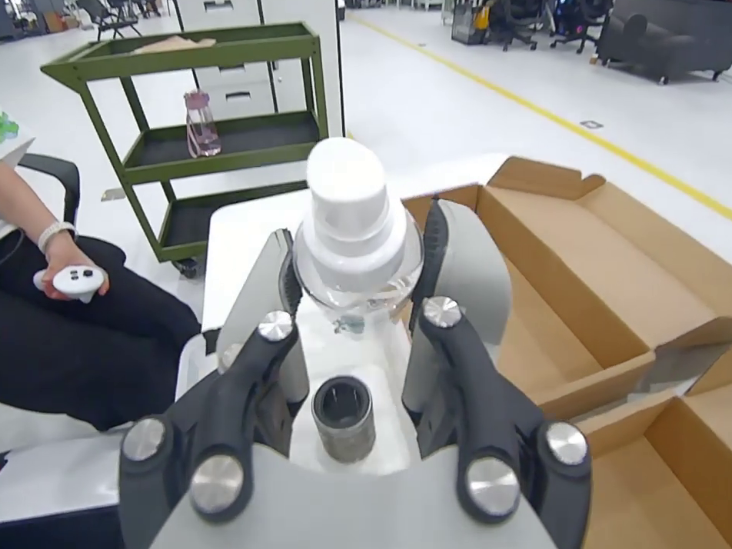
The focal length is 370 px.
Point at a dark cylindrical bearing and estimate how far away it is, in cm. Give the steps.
Pixel: (341, 406)
Endpoints: (339, 376), (348, 462)
Apparent span = √((348 − 339)² + (462 − 376)²) = 86 px
True span ≈ 7.6 cm
Distance from the camera = focal length × true span / apparent span = 370 × 7.6 / 86 = 32.7 cm
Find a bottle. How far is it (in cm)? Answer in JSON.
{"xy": [201, 127], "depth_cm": 120.4}
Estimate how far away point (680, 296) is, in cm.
43.3
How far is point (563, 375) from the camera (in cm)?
37.5
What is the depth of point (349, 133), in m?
2.17
